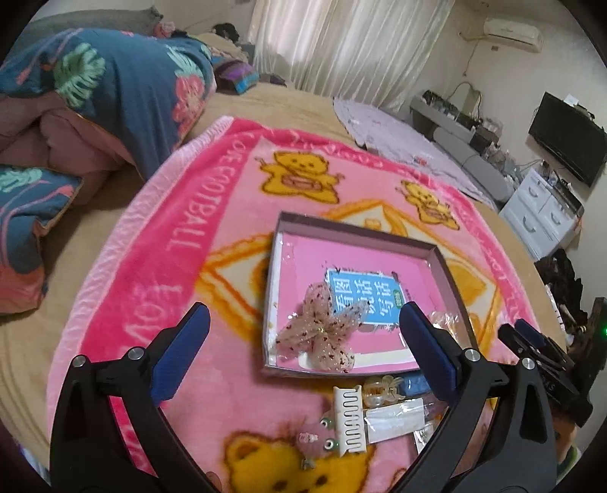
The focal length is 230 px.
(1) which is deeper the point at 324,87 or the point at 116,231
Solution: point at 324,87
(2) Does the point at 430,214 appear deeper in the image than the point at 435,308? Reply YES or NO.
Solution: YES
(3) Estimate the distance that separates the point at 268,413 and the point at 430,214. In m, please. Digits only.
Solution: 0.582
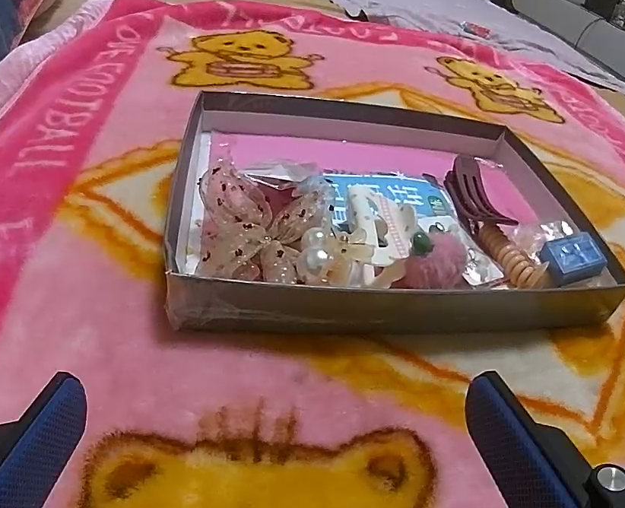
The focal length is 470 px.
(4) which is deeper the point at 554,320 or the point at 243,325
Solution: point at 554,320
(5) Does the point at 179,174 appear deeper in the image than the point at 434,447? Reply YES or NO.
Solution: YES
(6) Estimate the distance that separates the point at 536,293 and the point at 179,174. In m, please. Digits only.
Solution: 0.227
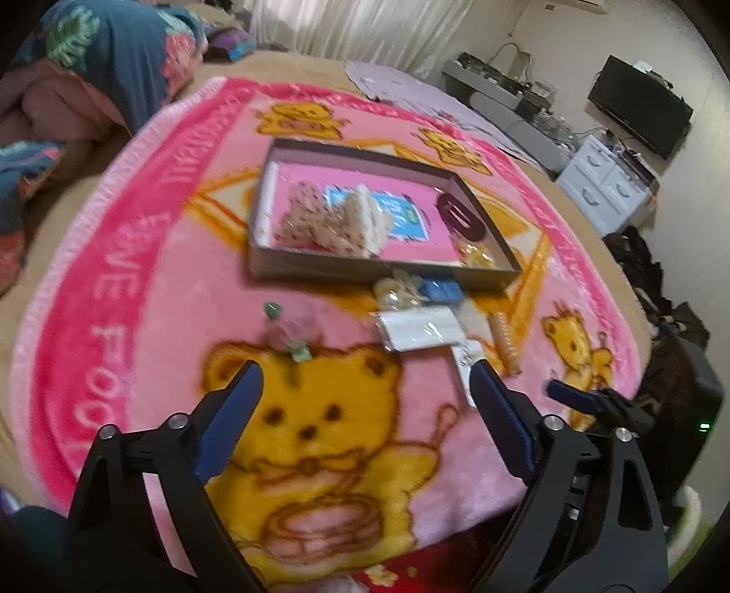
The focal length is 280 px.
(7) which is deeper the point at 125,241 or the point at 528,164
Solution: point at 528,164
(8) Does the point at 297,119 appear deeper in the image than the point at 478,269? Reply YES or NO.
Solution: YES
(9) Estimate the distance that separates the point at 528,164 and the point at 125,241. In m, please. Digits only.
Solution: 1.229
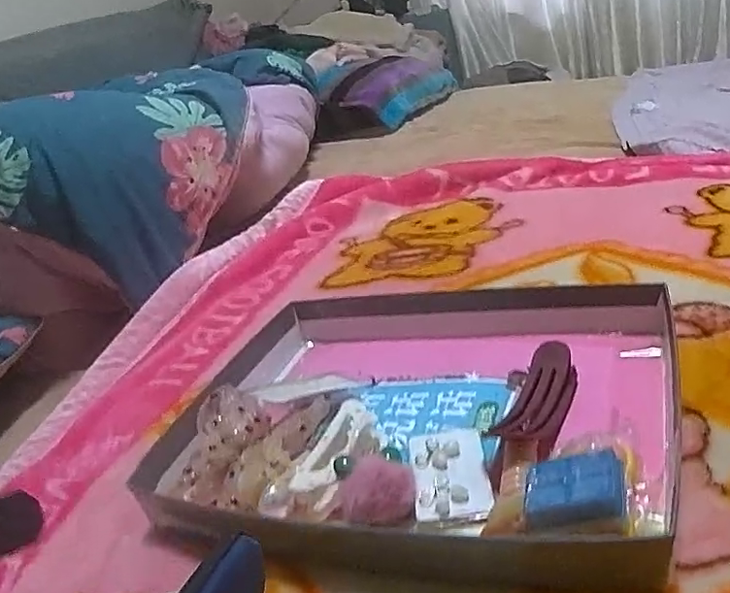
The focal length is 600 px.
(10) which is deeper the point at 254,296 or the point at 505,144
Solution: point at 505,144
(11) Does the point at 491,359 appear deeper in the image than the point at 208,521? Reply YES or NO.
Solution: YES
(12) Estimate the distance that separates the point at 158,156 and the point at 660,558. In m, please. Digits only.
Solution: 0.668
